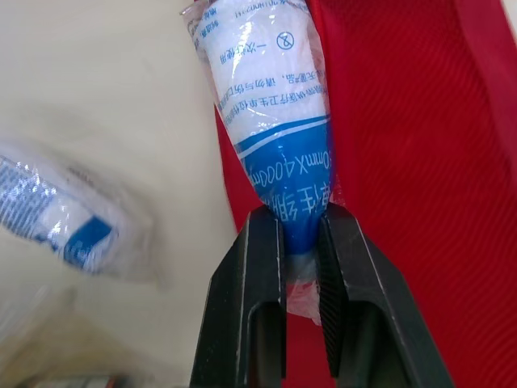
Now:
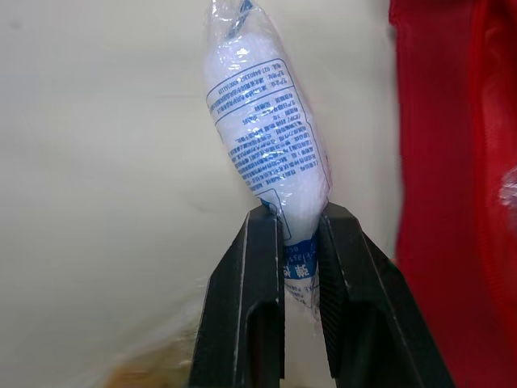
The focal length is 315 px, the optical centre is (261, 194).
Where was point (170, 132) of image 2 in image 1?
out of view
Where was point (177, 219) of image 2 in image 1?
out of view
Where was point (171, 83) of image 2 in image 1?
out of view
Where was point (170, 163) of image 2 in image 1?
out of view
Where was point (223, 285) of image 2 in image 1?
on the gripper
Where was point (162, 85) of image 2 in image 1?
out of view
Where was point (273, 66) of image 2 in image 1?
moved
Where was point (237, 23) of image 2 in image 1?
out of view
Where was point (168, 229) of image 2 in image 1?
out of view
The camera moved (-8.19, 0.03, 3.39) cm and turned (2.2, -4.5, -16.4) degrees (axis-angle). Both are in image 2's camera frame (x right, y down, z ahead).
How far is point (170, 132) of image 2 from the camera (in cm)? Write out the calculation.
In image 1: out of view, so can't triangulate
Estimated depth ≈ 10.6 cm
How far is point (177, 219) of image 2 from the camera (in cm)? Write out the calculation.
In image 1: out of view, so can't triangulate
Estimated depth ≈ 10.2 cm
